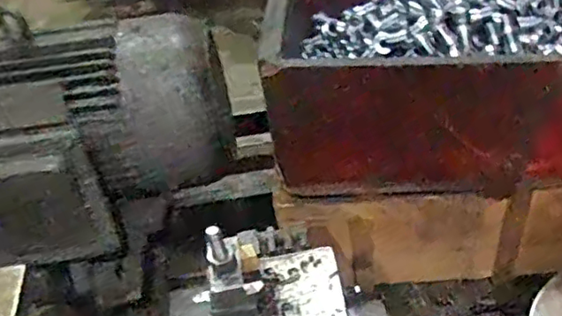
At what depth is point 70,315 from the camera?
0.666 m

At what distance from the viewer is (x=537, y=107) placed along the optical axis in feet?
1.765

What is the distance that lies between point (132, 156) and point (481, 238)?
1.297 ft

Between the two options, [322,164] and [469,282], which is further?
[469,282]

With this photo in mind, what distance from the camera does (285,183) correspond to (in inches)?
24.39

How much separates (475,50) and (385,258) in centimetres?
25.4

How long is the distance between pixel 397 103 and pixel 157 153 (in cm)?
26.2

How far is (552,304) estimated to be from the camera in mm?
521

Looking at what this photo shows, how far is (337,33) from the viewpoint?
68.7cm

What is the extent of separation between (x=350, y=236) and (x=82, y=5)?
95.9 centimetres

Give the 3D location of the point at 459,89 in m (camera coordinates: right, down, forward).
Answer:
(0.163, -0.062, 0.538)

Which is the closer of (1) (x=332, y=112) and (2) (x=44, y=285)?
(1) (x=332, y=112)

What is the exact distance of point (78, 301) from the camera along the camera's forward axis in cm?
67.2

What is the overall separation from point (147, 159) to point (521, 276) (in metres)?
0.444

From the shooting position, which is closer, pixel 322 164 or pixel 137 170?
pixel 322 164

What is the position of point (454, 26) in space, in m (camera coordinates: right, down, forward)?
(0.179, -0.133, 0.615)

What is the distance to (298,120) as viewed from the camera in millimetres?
584

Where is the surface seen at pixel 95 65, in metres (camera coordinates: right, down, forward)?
(-0.181, -0.089, 0.663)

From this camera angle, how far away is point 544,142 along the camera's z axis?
0.556 m

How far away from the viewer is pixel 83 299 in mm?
675

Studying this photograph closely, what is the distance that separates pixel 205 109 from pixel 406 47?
0.223 metres
